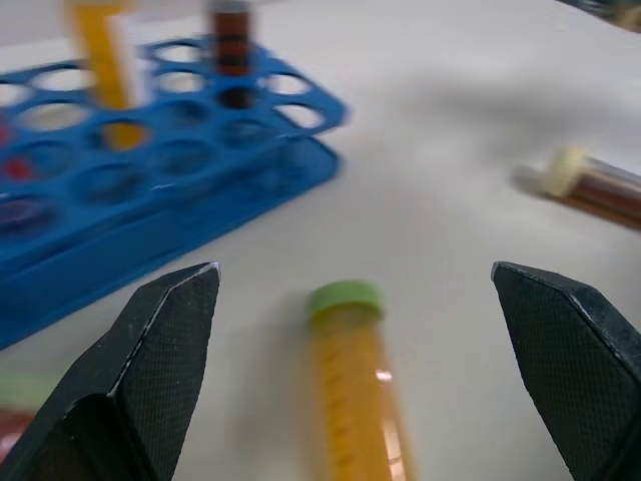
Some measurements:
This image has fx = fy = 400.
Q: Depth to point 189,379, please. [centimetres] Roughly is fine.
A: Point 189,379 sits about 8 centimetres away.
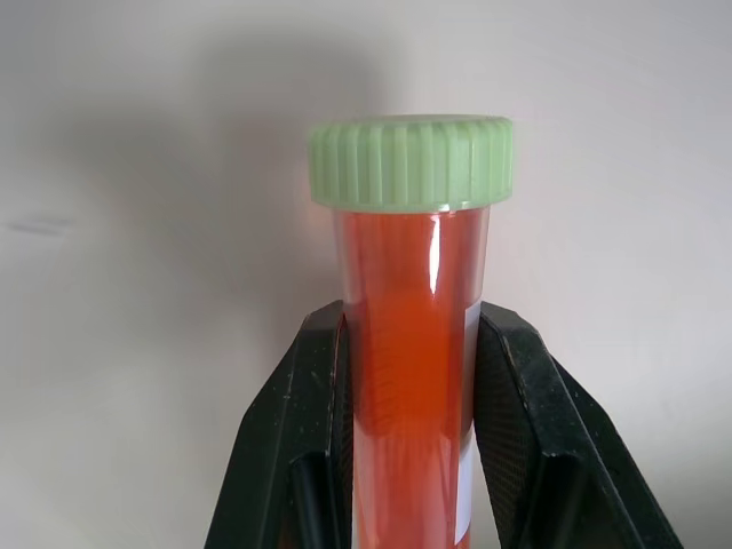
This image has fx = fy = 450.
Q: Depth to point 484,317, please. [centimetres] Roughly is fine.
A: Point 484,317 sits about 8 centimetres away.
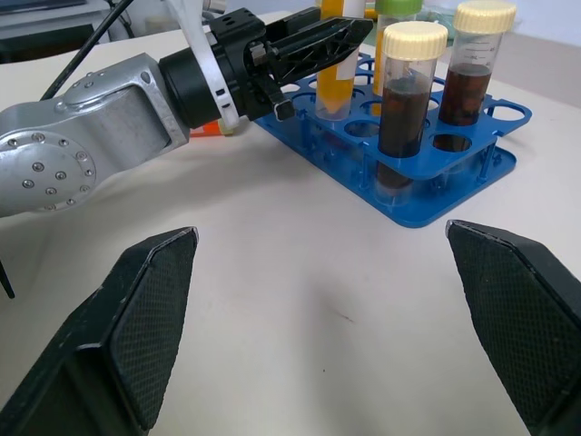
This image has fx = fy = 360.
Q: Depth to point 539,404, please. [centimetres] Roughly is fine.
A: Point 539,404 sits about 6 centimetres away.
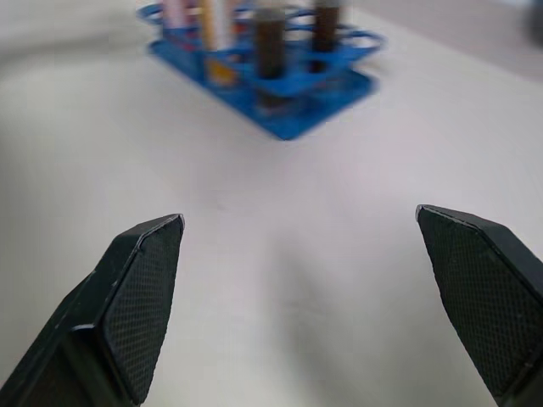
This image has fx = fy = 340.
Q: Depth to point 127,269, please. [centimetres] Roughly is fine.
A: Point 127,269 sits about 7 centimetres away.
